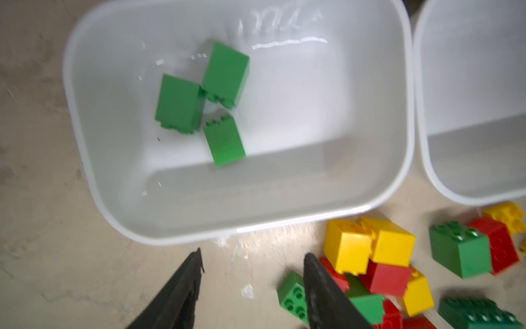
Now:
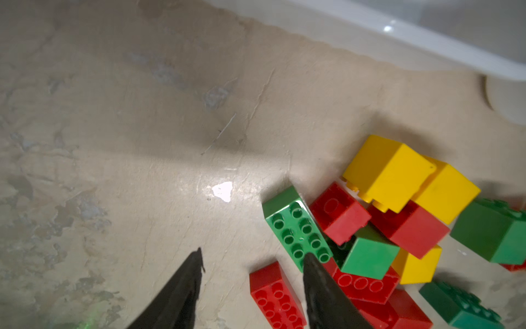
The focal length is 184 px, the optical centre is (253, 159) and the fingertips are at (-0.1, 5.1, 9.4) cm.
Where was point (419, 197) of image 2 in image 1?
[374, 257]
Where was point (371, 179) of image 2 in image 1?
[335, 257]
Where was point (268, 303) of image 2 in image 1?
out of view
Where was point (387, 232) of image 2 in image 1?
[367, 285]
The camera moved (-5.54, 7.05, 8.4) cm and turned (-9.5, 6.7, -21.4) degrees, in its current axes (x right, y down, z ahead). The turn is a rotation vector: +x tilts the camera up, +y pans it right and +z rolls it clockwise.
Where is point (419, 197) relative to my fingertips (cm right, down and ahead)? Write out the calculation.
Same point in image 1: (374, 257)
Lens distortion: small
Corrected for the turn = (374, 257) rotated by (9.5, -6.7, 21.4) degrees = (305, 245)
Shift in x = 305 - 419 = -114 px
Pixels from centre = 305 - 253 = 52 px
Depth = (focal length × move right - pixels from centre × move ahead) / shift = (184 × (-5.54) - 52 × 8.4) / (-114) = (-1019.36 - 436.8) / (-114) = -1456.16 / (-114) = 12.8 cm
Right of the camera ≈ 11.7 cm
Down from the camera ≈ 2.5 cm
Offset = (right, down, depth) - fingertips = (11.7, 2.5, 12.8) - (-0.1, 5.1, 9.4) = (11.8, -2.6, 3.4) cm
Between the fingers? no
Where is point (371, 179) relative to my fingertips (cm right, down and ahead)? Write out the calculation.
Same point in image 1: (335, 257)
Lens distortion: small
Corrected for the turn = (335, 257) rotated by (9.5, -6.7, 21.4) degrees = (275, 235)
Shift in x = 275 - 371 = -96 px
Pixels from centre = 275 - 253 = 22 px
Depth = (focal length × move right - pixels from centre × move ahead) / shift = (184 × (-5.54) - 22 × 8.4) / (-96) = (-1019.36 - 184.8) / (-96) = -1204.16 / (-96) = 12.5 cm
Right of the camera = (x - centre x) × depth / focal length = (371 - 253) × 12.5 / 184 = 8.0 cm
Down from the camera = (y - centre y) × depth / focal length = (179 - 159) × 12.5 / 184 = 1.4 cm
Offset = (right, down, depth) - fingertips = (8.0, 1.4, 12.5) - (-0.1, 5.1, 9.4) = (8.1, -3.7, 3.1) cm
Between the fingers? no
